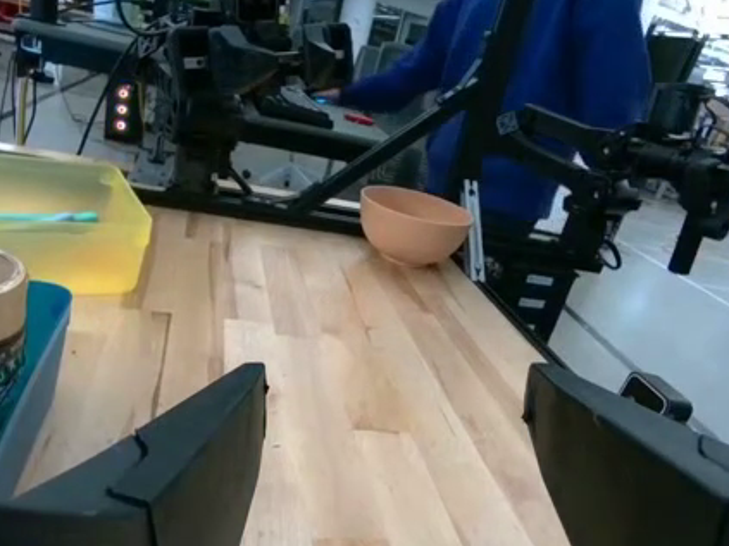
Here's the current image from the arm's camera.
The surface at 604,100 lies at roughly eighty-five centimetres from the camera.
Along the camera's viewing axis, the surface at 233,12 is fifty-five centimetres out.
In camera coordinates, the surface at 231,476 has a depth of eight centimetres.
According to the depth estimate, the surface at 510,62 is seventy-three centimetres from the camera.
